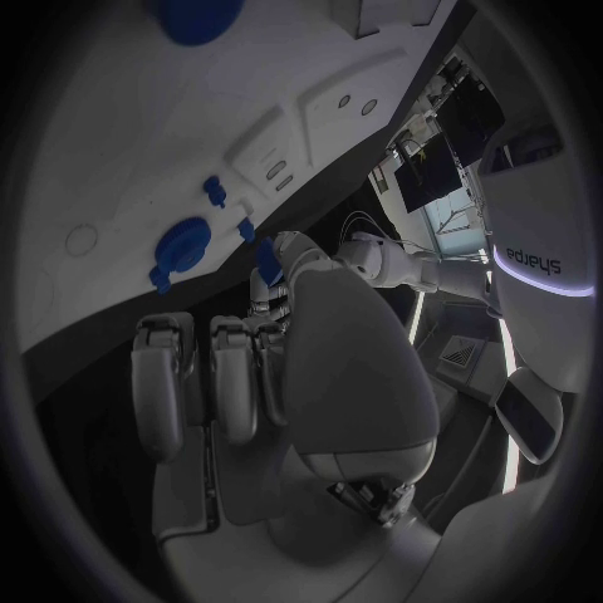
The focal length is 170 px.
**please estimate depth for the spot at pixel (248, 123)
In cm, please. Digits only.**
8.9

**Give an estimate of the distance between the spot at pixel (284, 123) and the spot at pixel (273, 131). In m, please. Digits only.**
0.011

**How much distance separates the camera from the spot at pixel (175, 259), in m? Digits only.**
0.134

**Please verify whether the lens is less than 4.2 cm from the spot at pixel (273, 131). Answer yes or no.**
No

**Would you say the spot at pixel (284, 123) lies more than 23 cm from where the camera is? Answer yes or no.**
No

